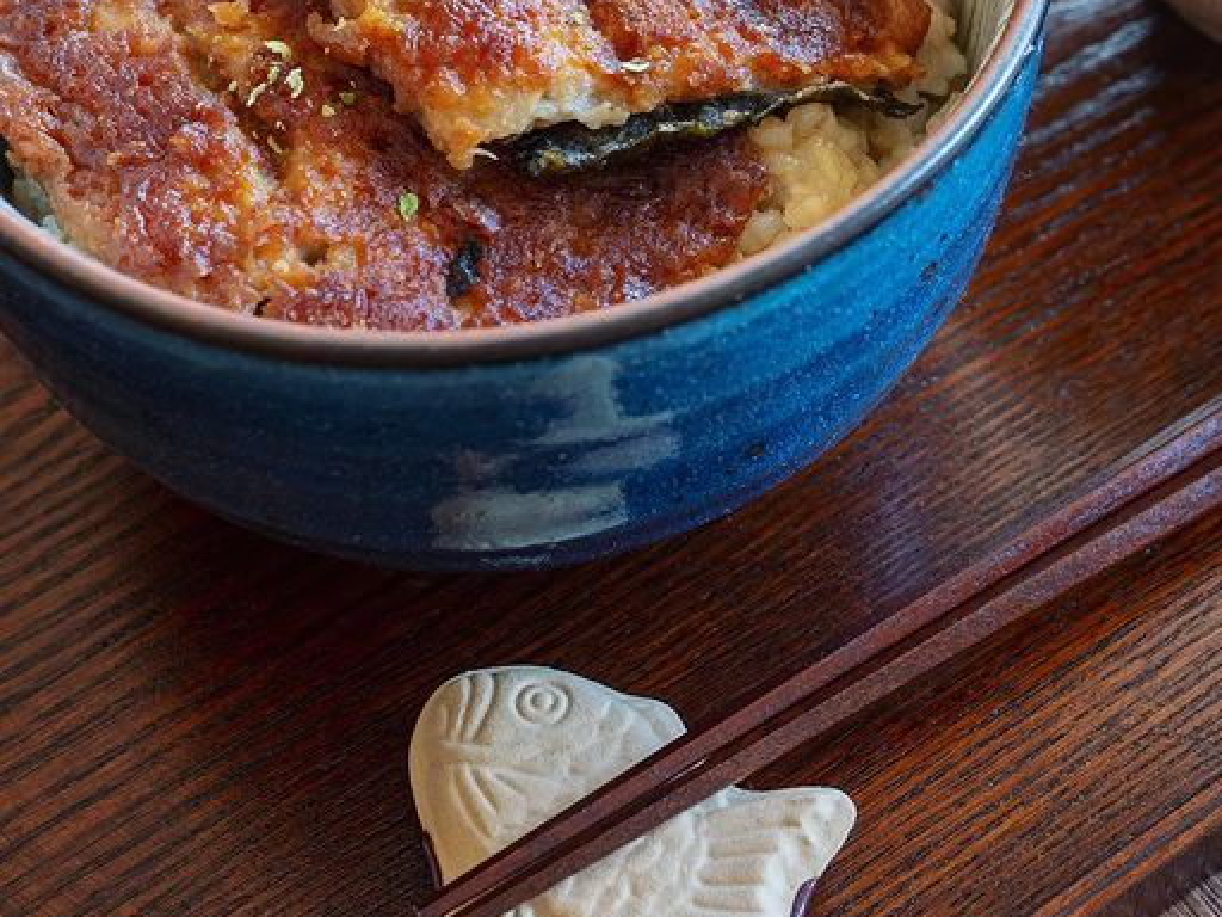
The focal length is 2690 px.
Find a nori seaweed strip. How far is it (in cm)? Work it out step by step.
Pixel: (681, 122)
Opposite edges: (504, 156), (920, 103)
Apparent size = √((920 − 504)² + (156 − 103)²) = 419 px
Actual size ≈ 5.4 cm
Depth = focal length × actual size ÷ apparent size = 2690 × 5.4 ÷ 419 = 34.7 cm
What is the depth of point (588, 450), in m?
0.307
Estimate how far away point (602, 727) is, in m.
0.332
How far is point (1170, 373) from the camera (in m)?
0.374
